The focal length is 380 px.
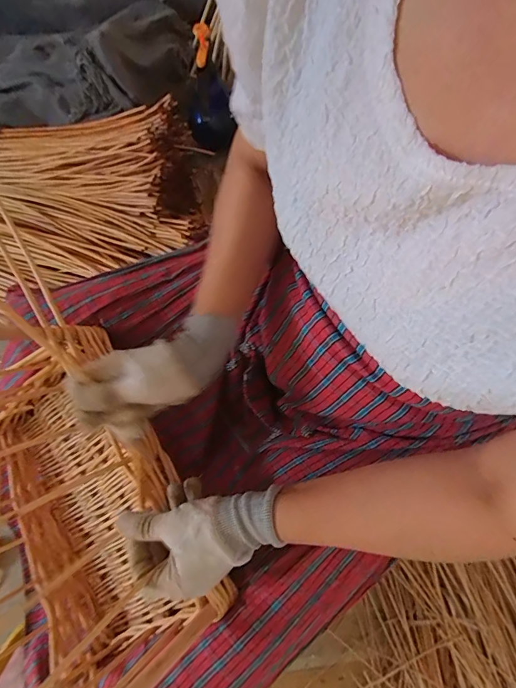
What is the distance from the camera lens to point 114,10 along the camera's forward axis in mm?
1126

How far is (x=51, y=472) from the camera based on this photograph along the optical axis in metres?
0.56

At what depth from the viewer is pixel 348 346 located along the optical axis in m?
0.36

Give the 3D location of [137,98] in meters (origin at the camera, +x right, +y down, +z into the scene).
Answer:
(-0.305, -0.621, 0.962)

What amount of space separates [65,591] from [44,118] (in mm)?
986

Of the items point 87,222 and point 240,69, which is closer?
point 240,69

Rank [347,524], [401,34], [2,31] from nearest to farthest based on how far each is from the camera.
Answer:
[401,34] < [347,524] < [2,31]

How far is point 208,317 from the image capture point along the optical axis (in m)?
0.36

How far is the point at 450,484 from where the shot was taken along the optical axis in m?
0.30

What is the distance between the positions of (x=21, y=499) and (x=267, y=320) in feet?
1.40

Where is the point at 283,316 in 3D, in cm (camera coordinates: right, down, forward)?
(2.8, -3.0, 41.6)

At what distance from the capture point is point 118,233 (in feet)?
2.80

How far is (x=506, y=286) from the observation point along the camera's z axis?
0.569 feet

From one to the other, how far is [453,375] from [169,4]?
1.38 metres

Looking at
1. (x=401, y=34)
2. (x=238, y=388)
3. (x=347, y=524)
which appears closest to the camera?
(x=401, y=34)

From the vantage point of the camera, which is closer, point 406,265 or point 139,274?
point 406,265

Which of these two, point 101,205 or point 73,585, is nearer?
point 73,585

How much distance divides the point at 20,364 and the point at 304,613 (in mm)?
419

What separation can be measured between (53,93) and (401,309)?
104.9 cm

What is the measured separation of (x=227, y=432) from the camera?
0.58 meters

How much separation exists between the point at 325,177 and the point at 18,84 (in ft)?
3.47

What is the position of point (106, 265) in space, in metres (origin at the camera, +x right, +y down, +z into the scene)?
(-0.335, -0.172, 0.841)

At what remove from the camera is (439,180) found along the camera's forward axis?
170 mm
